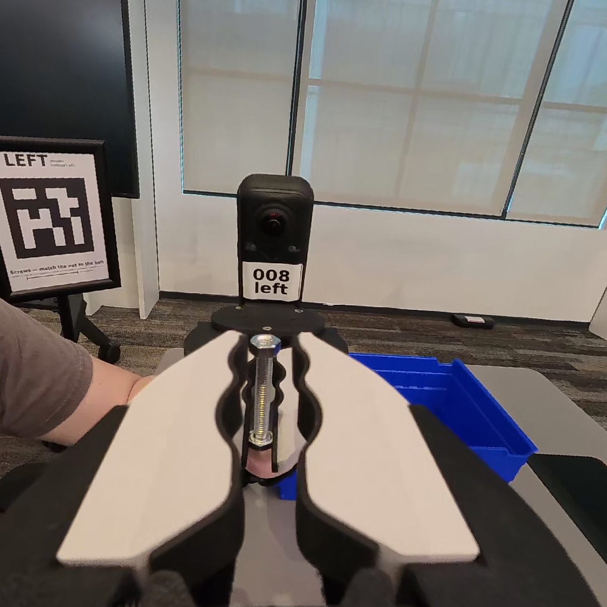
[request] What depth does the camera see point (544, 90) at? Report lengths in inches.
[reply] 114.3 in.
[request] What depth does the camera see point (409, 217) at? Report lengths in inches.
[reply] 118.3 in.
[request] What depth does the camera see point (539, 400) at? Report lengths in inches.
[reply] 29.6 in.
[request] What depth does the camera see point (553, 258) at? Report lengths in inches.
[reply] 125.5 in.
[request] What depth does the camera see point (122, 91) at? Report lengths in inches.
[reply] 50.7 in.
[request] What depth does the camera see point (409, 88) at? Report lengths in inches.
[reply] 111.2 in.
